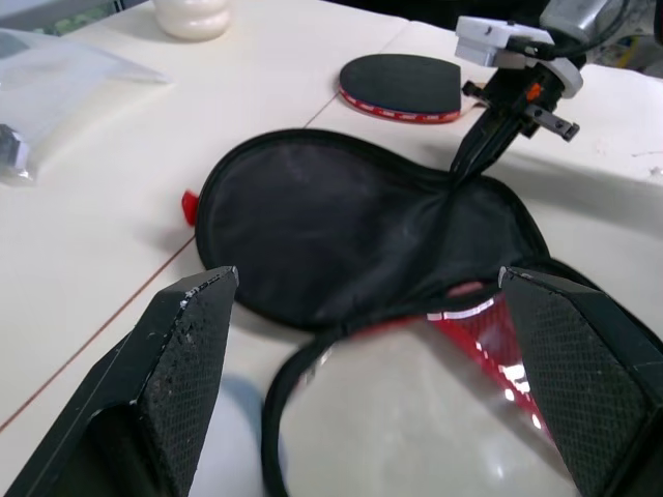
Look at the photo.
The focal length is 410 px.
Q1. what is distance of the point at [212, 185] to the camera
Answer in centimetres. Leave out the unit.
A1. 31.6

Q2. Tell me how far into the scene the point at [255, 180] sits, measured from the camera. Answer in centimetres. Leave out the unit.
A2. 33.6

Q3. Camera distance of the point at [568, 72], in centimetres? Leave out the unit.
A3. 29.7

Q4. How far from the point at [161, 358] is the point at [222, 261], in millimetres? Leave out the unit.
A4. 226

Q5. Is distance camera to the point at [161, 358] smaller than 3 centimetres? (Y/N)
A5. N

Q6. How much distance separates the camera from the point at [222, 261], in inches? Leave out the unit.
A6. 11.2

